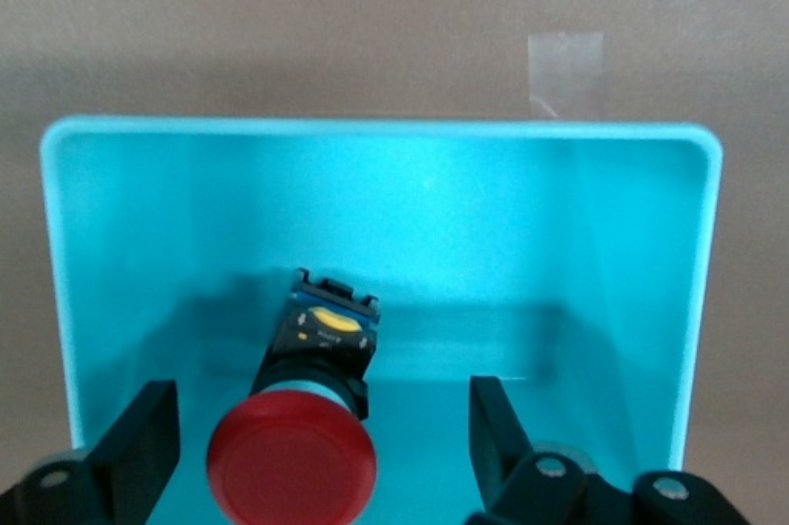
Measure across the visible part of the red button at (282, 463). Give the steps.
Physical size: about 3.6 cm
Opposite edges: (207, 463), (375, 463)
Size in the image = 375 - 207 = 168 px
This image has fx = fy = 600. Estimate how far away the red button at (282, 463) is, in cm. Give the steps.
Distance = focal length * physical size / size in the image = 600 * 3.6 / 168 = 12.9 cm
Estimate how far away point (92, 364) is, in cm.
13.8
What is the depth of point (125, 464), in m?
0.12
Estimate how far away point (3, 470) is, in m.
0.22
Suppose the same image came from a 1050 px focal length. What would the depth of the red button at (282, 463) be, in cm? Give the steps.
Distance = focal length * physical size / size in the image = 1050 * 3.6 / 168 = 22.5 cm
